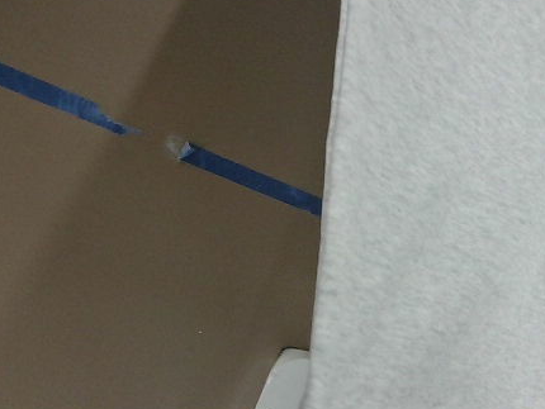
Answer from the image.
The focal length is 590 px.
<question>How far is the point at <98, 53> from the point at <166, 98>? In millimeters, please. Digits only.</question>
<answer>39</answer>
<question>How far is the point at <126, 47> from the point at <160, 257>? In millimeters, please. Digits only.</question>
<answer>110</answer>
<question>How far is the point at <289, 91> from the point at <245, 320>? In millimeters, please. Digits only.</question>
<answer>130</answer>
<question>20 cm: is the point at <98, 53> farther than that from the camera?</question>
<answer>yes</answer>
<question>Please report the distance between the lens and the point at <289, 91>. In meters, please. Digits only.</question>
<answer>0.313</answer>
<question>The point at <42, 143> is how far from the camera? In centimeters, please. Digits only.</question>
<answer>28.5</answer>
